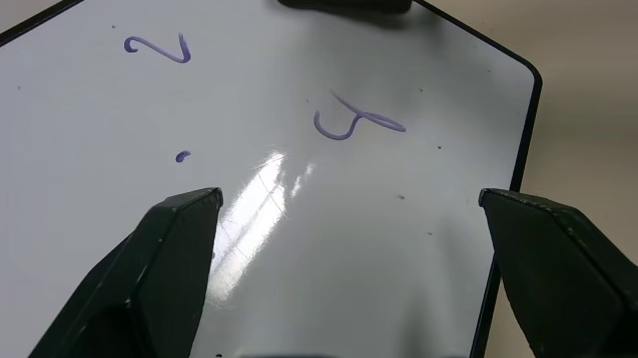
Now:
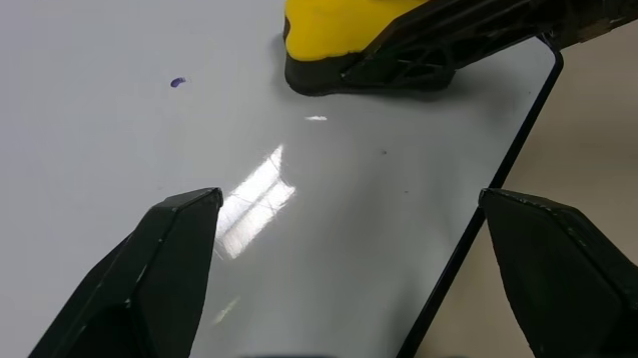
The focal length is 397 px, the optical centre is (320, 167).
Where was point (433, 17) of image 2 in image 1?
moved
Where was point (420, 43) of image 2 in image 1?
moved
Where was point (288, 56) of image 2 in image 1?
moved
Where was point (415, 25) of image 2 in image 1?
moved
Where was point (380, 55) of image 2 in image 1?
moved
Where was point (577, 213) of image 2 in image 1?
on the gripper
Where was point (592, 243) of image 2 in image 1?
on the gripper
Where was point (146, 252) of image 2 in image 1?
on the gripper
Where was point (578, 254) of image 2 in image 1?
on the gripper
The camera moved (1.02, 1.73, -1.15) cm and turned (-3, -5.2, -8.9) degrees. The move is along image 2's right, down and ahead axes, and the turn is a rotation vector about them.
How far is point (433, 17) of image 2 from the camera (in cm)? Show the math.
Match in image 1: it moved, so can't triangulate
Estimated depth ≈ 12.4 cm
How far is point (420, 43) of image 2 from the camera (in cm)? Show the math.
Match in image 1: it moved, so can't triangulate
Estimated depth ≈ 12.9 cm
